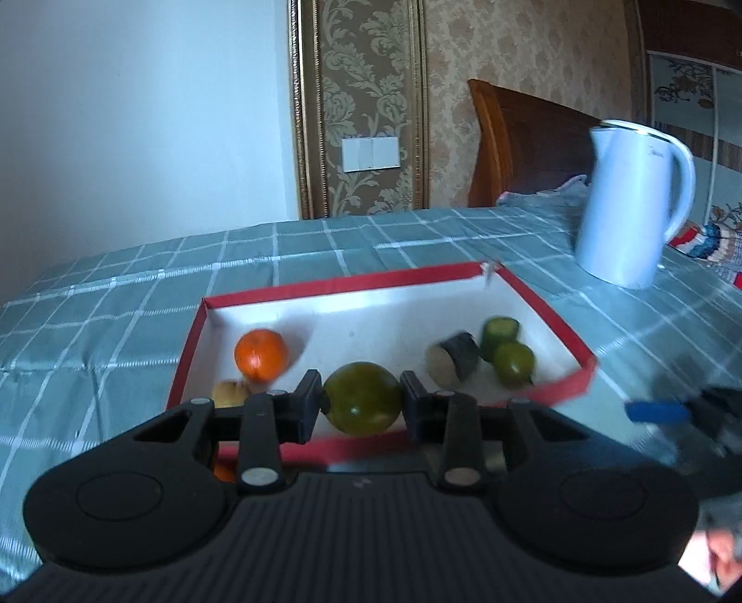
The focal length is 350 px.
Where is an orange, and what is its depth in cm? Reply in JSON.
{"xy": [261, 352], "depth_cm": 25.0}
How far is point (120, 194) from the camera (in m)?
0.680
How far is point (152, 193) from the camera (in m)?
0.723
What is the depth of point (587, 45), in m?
1.214
